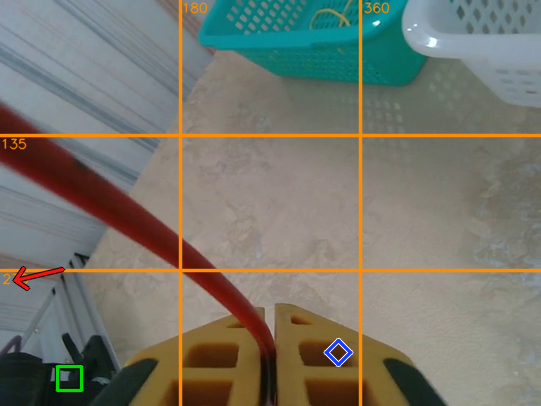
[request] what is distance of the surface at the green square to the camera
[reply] approximately 43.0 cm
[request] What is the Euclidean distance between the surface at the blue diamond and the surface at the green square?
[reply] approximately 49.3 cm
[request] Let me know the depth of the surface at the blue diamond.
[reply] approximately 7.2 cm
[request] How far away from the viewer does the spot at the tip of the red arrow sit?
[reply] approximately 57.6 cm
